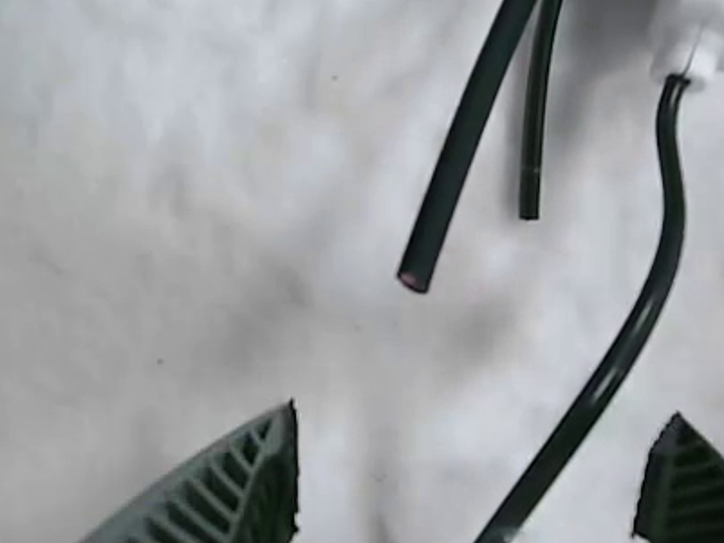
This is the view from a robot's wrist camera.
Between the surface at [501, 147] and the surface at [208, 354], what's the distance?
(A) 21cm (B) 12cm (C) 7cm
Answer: C
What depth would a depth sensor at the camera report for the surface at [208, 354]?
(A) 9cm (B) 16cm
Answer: B
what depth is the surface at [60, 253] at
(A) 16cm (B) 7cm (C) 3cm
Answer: A
